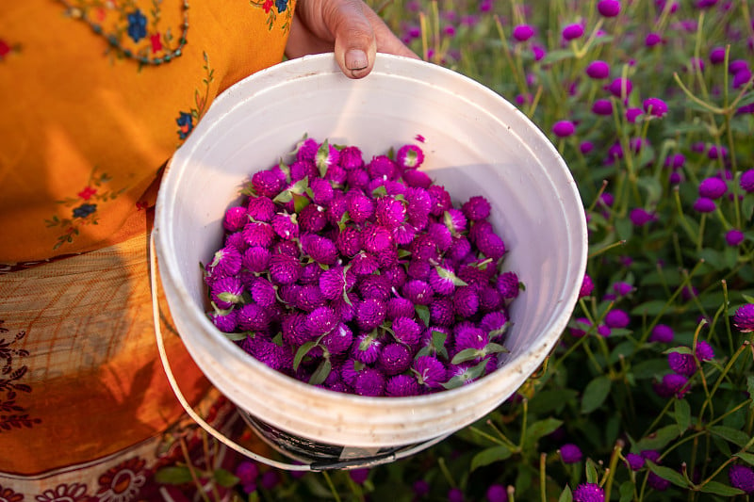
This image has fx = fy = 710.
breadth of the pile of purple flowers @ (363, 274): 23.1 centimeters
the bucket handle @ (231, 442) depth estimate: 50.9 centimeters
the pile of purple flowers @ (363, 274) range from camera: 55.7 centimeters
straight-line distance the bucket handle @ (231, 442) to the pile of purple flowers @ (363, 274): 15.8 centimeters
